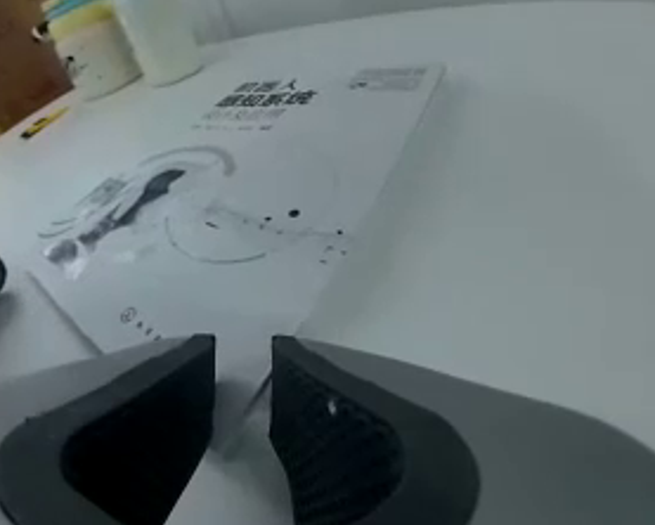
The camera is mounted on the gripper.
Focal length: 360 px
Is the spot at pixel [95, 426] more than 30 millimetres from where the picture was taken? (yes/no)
Yes
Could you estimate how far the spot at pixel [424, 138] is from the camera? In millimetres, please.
Roughly 194 millimetres from the viewpoint.
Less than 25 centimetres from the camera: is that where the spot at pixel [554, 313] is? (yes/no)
Yes
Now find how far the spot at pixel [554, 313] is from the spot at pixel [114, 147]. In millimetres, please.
Best guess: 332 millimetres.
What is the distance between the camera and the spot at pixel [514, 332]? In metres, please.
Close to 0.118 metres.
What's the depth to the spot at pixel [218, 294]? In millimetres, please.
About 145 millimetres from the camera.
